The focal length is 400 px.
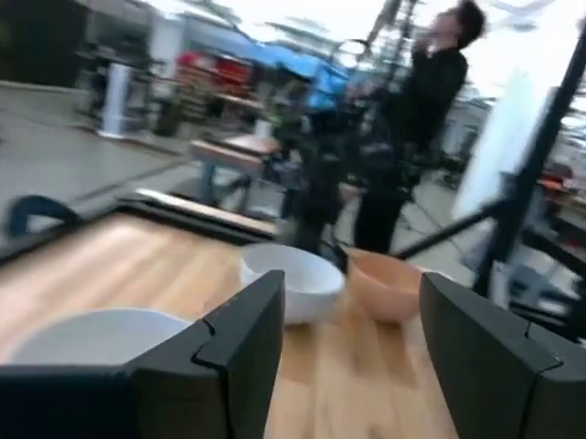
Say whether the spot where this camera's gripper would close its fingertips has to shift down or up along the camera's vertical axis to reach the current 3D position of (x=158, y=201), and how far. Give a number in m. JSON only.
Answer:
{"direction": "up", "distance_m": 0.056}

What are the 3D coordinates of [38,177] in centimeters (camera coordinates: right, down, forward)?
(-203.3, -33.8, 332.1)

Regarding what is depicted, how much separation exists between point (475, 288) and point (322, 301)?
1.366ft

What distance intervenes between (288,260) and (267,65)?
4.840 m

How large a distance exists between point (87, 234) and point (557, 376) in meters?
0.704

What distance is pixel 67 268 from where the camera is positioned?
1.788ft

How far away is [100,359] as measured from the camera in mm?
343

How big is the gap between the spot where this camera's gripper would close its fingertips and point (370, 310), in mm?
530

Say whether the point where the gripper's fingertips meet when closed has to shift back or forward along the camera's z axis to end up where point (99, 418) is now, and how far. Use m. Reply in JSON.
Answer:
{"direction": "back", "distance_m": 0.072}

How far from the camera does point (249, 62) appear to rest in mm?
5050

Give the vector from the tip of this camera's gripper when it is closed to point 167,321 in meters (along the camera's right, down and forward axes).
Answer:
(-0.135, 0.076, 0.271)

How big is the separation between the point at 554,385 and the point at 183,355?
0.054 metres

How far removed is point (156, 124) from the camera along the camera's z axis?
5480 millimetres

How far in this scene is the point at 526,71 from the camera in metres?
3.588

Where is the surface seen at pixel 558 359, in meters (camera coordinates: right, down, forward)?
(0.041, 0.022, 0.057)

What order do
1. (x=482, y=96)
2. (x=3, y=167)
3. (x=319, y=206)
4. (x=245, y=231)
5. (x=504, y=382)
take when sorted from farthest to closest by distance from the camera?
(x=482, y=96) → (x=3, y=167) → (x=245, y=231) → (x=319, y=206) → (x=504, y=382)

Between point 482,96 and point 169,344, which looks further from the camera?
point 482,96

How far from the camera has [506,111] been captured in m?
3.633

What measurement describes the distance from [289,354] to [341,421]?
0.110 meters

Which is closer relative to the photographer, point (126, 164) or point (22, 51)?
point (126, 164)

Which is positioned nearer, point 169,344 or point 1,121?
point 169,344

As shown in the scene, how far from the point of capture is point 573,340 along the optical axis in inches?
29.75

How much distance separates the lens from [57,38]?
4978 millimetres

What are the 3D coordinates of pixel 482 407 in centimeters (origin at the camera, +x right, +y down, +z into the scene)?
(3.5, 3.5, 7.0)

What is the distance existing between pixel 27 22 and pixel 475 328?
19.321 ft

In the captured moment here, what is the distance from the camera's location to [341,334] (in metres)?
0.556

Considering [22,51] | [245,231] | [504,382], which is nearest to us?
[504,382]
